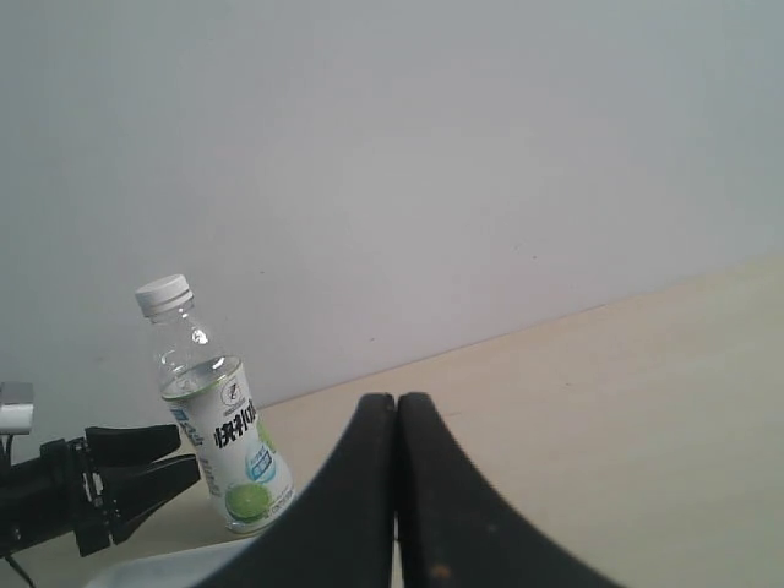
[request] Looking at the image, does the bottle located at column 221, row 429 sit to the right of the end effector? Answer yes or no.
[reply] no
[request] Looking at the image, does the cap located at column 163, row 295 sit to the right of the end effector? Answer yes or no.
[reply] no
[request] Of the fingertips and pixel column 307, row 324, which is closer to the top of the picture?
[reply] pixel column 307, row 324
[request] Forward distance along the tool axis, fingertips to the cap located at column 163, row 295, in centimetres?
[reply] 31.1 centimetres
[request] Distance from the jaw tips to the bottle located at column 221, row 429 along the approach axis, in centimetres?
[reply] 29.8 centimetres
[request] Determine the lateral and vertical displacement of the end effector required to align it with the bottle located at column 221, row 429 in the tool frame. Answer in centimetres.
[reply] left: 12.9 centimetres, down: 20.6 centimetres
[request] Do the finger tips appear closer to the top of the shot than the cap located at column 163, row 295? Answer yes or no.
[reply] no
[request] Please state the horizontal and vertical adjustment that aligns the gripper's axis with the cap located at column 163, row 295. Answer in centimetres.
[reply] left: 16.4 centimetres, down: 9.9 centimetres
